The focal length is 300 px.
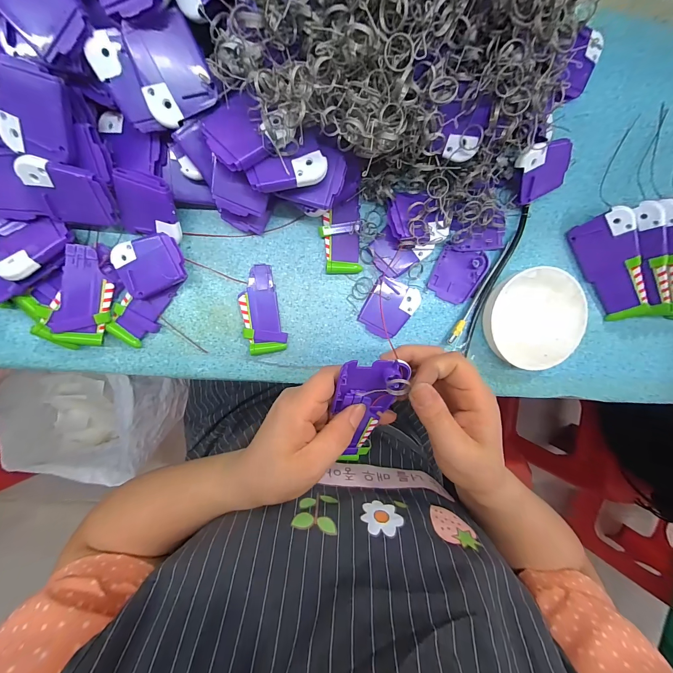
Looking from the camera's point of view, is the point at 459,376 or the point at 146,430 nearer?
the point at 459,376

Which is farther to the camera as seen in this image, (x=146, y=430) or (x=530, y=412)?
(x=530, y=412)

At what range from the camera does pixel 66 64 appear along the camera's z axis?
21.7cm

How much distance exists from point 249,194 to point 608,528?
1.795 meters

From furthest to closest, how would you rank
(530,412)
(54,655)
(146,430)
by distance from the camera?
(530,412), (146,430), (54,655)

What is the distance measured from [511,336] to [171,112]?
0.364 metres

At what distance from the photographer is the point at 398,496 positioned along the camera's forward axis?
0.282m

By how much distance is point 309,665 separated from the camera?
16.5 centimetres

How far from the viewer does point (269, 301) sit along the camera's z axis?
314 millimetres

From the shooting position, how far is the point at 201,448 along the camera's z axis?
456mm

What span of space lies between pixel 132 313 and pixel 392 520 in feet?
1.008

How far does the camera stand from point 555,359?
1.078ft

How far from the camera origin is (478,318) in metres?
0.336

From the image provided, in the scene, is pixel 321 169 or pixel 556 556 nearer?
pixel 321 169

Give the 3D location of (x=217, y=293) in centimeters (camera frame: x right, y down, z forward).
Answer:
(-12.3, -4.4, 31.5)

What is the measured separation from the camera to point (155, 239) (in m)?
0.279

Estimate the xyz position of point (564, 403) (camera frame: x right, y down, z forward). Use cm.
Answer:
(83.1, 24.4, 111.0)

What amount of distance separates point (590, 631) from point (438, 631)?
0.153m

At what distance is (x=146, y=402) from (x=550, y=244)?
2.478ft

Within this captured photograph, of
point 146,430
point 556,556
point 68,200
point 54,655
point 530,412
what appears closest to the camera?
point 54,655

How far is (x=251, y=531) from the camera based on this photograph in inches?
9.09

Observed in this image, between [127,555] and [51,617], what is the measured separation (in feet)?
0.211

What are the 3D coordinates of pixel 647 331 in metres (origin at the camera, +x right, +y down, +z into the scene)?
(0.370, -0.006, 0.362)
